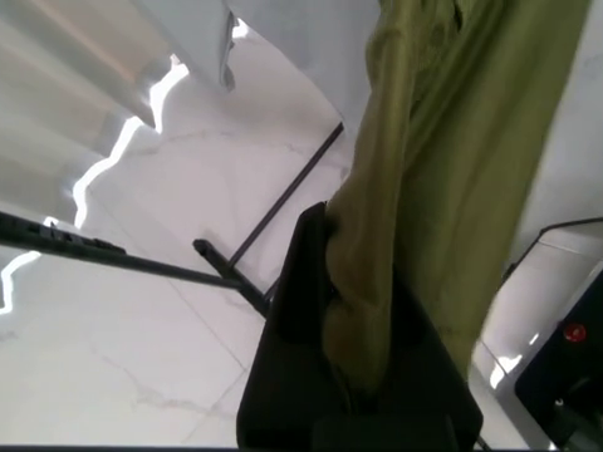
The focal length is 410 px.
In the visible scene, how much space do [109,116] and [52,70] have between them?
226mm

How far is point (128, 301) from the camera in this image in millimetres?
1207

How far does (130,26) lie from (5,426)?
1.254 m

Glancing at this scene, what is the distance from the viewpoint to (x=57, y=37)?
1.020m

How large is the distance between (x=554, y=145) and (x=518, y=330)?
1.672 feet

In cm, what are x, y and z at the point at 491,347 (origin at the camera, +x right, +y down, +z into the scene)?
(31.3, 20.0, 67.3)

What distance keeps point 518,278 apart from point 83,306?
3.927ft

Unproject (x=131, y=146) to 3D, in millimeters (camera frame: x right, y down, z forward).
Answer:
(-571, -267, 1369)

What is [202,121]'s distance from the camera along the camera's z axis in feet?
4.260

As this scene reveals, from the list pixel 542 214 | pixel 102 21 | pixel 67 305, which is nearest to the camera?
pixel 542 214

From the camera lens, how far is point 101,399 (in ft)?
3.773

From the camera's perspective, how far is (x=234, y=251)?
1.140 metres

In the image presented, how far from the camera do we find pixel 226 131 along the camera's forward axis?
125.6cm

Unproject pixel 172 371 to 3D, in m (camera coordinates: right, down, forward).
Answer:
(-0.349, 0.395, 1.105)

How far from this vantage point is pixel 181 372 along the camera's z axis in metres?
1.096

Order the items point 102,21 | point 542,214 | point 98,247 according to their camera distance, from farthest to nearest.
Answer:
1. point 102,21
2. point 542,214
3. point 98,247

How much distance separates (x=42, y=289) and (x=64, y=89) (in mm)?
655

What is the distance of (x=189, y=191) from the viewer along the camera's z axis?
48.95 inches

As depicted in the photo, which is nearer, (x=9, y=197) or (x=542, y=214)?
(x=542, y=214)

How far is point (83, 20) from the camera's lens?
3.451 ft

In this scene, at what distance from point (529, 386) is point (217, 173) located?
936 millimetres

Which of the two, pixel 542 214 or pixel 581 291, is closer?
pixel 581 291

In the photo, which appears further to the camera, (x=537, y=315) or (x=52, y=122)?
(x=52, y=122)
